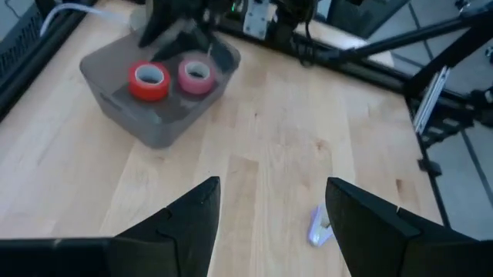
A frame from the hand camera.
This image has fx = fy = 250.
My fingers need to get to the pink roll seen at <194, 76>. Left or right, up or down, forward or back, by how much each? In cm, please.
10.3 cm left, 1.4 cm up and 34.0 cm forward, gripper frame.
